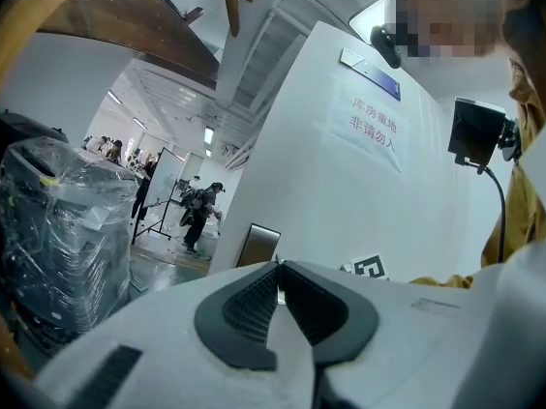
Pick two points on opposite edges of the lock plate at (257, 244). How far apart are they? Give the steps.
Real size ≈ 7.0 cm
Edges: (244, 244), (274, 255)
Size in the image = √((274 - 244)² + (255 - 244)²) = 32 px
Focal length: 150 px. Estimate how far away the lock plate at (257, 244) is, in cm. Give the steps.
Depth = focal length · real size / size in the image = 150 · 7.0 / 32 = 32.8 cm
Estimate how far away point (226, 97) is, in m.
1.598
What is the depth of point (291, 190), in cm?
33.1
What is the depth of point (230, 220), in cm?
31.1
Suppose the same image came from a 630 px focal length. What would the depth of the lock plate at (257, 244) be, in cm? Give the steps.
Depth = focal length · real size / size in the image = 630 · 7.0 / 32 = 137.8 cm
